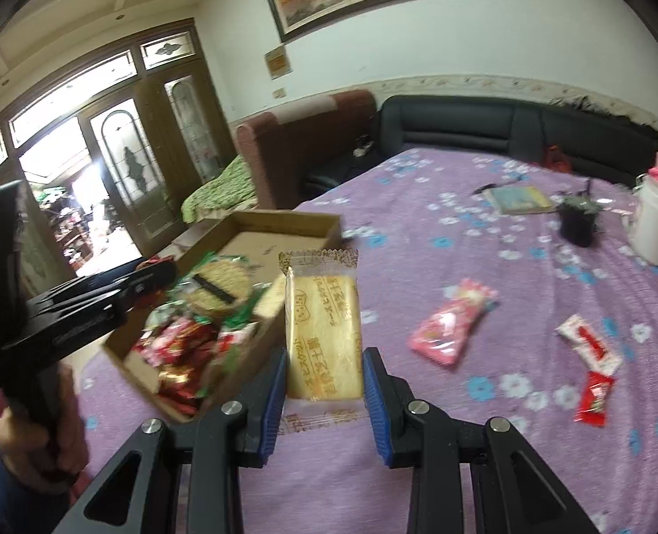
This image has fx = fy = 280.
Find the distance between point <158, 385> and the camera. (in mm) 207 mm
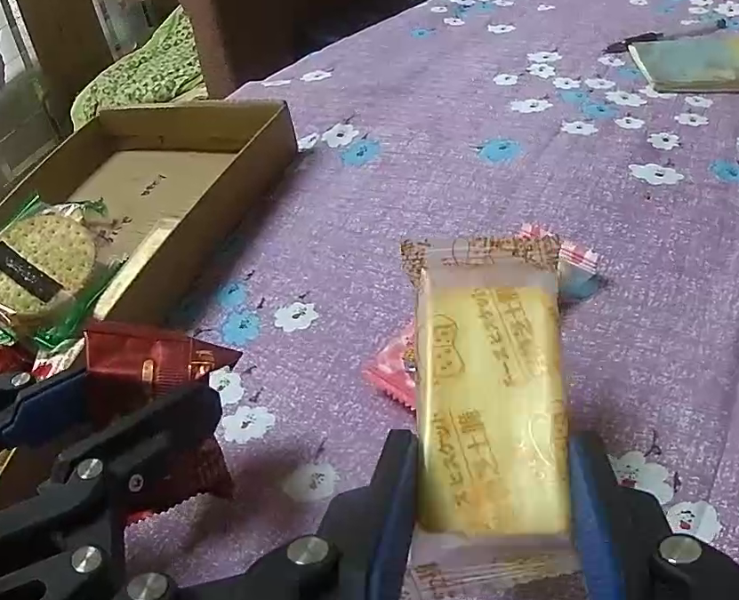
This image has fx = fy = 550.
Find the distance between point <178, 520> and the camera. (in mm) 182 mm
